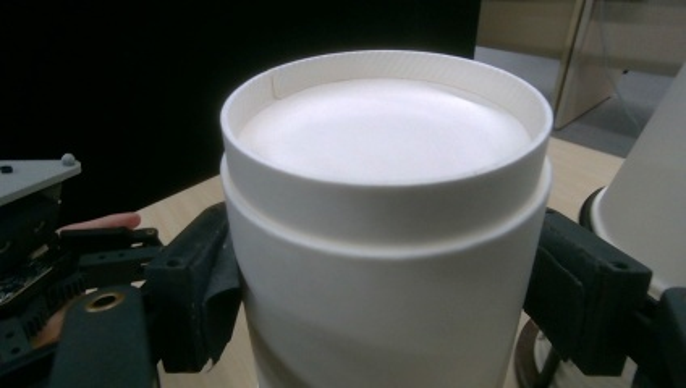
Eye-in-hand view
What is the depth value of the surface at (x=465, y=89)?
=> 8.8 cm.
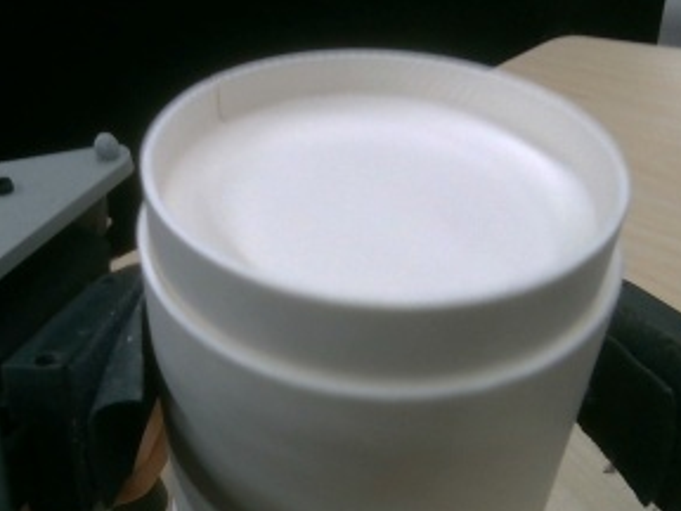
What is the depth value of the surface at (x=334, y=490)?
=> 6.2 cm.
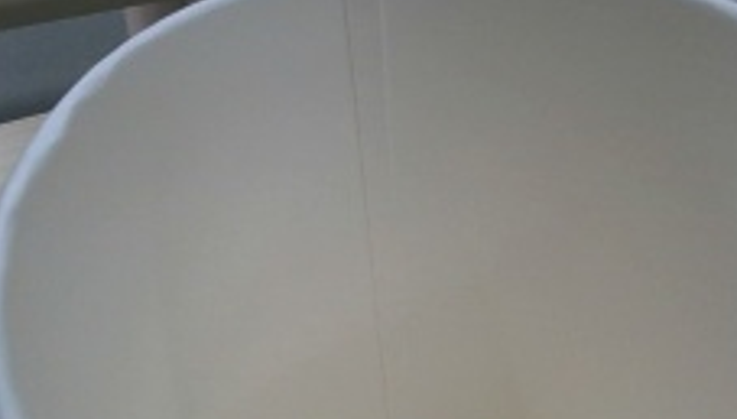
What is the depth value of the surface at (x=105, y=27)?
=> 209.4 cm.
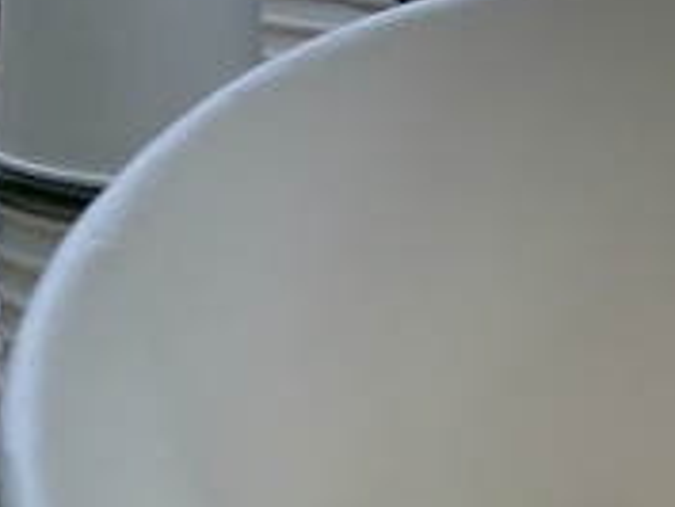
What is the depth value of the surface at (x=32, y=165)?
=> 25.9 cm.
